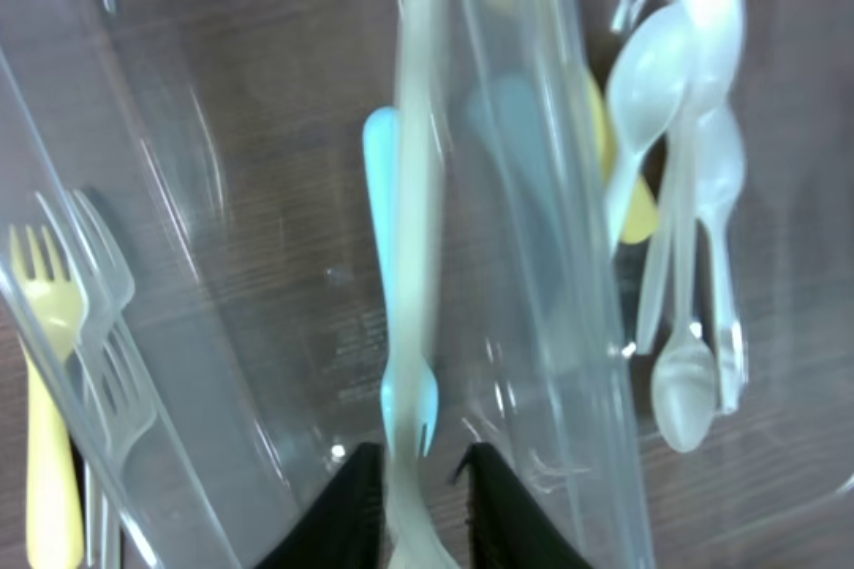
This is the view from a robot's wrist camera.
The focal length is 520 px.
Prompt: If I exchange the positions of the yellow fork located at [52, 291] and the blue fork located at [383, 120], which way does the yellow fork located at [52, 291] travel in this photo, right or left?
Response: right

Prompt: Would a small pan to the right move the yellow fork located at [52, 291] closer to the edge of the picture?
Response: yes

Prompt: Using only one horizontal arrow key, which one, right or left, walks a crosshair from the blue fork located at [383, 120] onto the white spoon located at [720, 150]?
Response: right

